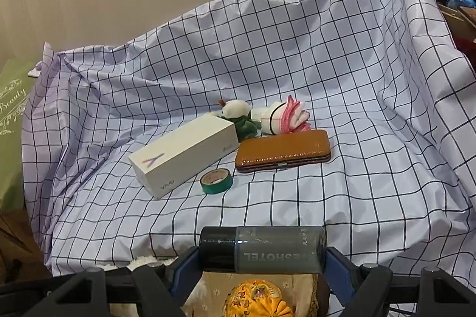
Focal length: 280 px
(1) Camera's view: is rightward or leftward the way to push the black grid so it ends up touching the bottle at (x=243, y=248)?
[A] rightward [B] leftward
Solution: [B]
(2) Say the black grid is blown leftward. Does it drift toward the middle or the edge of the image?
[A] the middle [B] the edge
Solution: [A]
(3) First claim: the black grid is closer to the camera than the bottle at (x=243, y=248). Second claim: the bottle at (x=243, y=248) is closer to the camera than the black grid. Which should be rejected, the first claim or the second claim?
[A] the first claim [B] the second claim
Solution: [A]
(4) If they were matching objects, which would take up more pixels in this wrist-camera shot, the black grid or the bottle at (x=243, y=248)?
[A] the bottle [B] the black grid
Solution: [A]
